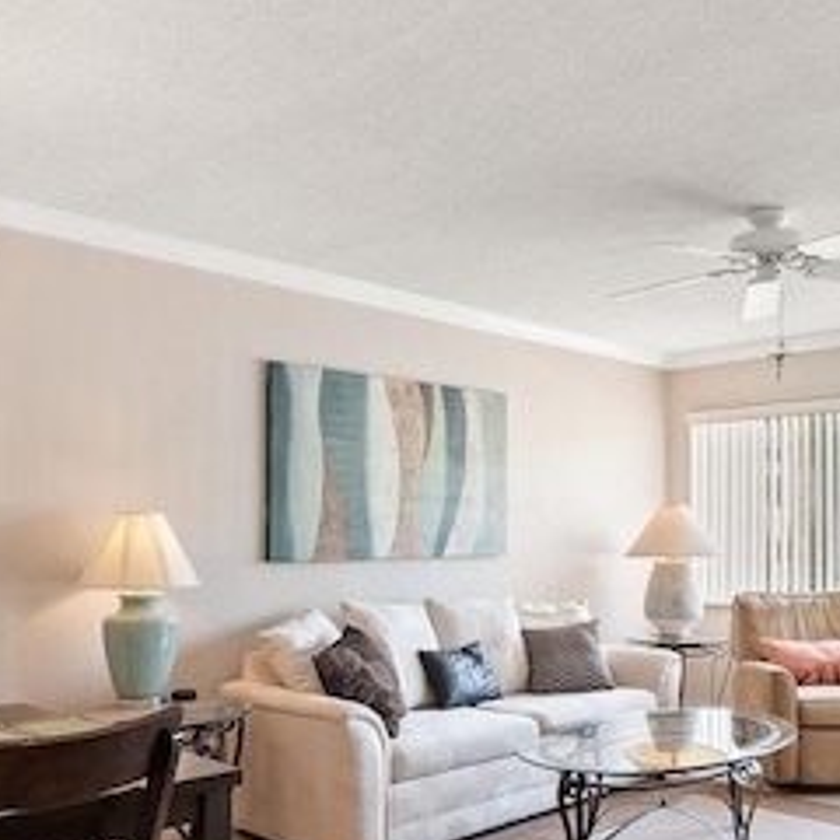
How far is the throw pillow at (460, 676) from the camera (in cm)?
464.1
